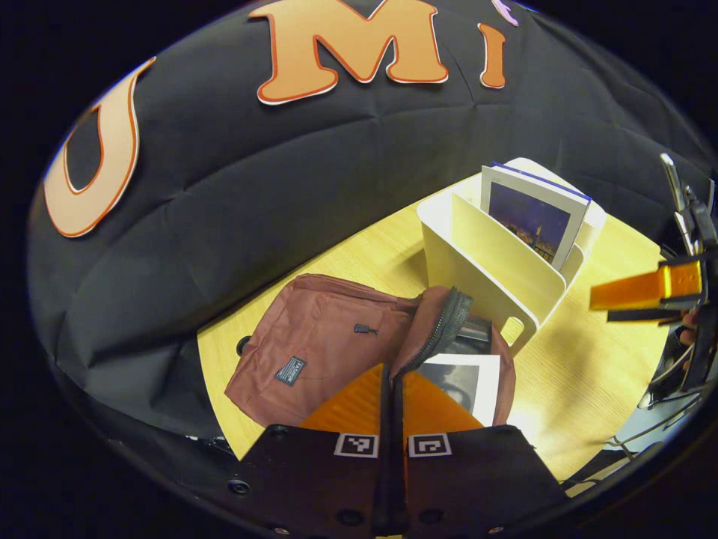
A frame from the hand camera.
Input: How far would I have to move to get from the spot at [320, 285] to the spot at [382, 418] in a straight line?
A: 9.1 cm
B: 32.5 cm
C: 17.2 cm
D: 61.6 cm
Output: B: 32.5 cm
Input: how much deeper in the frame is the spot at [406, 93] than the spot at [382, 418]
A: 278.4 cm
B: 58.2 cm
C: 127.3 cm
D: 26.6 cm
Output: D: 26.6 cm
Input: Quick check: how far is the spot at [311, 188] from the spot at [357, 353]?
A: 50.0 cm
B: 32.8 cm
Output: B: 32.8 cm
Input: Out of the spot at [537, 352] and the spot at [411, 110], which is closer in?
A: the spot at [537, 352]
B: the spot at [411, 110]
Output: A: the spot at [537, 352]
